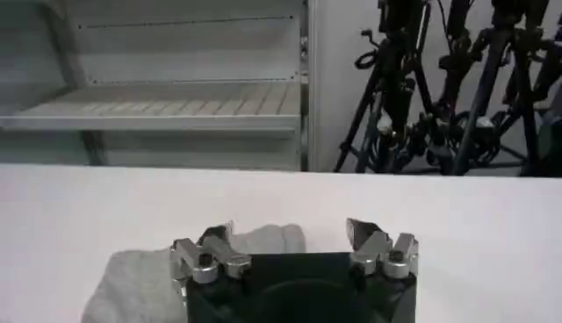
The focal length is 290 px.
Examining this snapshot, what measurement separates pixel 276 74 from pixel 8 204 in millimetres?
862

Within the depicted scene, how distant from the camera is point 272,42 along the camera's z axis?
1.008 metres

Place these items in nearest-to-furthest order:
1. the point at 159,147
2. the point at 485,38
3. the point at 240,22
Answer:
the point at 485,38 → the point at 240,22 → the point at 159,147

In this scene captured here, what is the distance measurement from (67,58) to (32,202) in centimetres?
103.7

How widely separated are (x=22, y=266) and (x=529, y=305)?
0.407 meters

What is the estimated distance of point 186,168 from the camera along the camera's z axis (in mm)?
1254

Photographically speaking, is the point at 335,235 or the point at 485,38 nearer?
the point at 335,235

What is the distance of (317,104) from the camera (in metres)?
1.139

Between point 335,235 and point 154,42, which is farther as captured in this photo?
point 154,42

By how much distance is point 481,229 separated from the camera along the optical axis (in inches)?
10.60

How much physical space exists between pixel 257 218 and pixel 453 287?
0.179 meters

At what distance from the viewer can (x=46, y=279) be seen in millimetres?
241

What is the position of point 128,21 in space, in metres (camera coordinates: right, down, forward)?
(-0.561, -0.523, 1.036)

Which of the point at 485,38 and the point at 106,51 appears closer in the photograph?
the point at 485,38

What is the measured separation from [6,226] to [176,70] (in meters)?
0.909

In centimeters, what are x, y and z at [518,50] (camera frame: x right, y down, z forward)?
(63.2, -31.5, 77.7)

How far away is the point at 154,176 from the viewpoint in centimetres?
38.0

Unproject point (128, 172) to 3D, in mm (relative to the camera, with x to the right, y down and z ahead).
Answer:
(-212, 7, 393)

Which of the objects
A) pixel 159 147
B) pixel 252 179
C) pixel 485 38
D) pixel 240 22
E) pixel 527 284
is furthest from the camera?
pixel 159 147

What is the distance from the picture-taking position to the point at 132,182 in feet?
1.220

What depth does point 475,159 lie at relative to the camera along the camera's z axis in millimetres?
920

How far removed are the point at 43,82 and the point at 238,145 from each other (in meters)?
0.719

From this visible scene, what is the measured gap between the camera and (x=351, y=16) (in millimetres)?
1014
